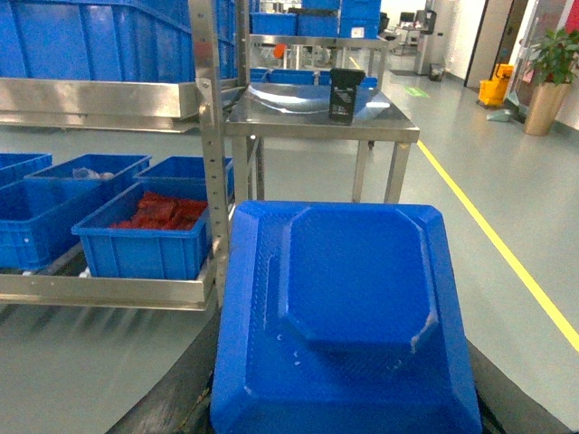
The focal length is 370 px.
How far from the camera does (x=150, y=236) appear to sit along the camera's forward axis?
1009 mm

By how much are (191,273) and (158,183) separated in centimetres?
51.9

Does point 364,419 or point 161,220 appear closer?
point 364,419

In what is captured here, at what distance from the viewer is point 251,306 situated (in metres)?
0.066

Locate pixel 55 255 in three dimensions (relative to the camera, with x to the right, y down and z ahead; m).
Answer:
(-0.766, 0.092, 1.153)

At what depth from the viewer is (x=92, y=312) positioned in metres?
1.442

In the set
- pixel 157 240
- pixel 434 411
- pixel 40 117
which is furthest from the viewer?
pixel 157 240

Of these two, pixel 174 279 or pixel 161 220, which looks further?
pixel 161 220

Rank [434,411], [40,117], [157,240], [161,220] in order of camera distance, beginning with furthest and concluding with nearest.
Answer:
1. [161,220]
2. [157,240]
3. [40,117]
4. [434,411]

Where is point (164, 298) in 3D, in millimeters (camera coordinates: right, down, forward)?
(-394, 214, 1080)

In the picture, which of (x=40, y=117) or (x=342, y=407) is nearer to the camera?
(x=342, y=407)

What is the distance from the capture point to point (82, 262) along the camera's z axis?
118.7cm

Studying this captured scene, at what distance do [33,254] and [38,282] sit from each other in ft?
0.297

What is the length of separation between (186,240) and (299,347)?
1.017 metres

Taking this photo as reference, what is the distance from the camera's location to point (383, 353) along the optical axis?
2.43 inches

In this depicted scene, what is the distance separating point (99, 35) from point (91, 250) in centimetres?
58.3

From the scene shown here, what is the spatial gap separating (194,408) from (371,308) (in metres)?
0.035

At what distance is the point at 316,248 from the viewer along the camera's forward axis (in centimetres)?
6.9

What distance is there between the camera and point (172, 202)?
137.6 cm

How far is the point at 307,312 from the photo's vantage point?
2.47 inches

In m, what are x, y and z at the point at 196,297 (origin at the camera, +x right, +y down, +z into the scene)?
(-0.298, 0.211, 1.079)

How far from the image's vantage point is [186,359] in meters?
0.070

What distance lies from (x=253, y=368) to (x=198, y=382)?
0.039 ft
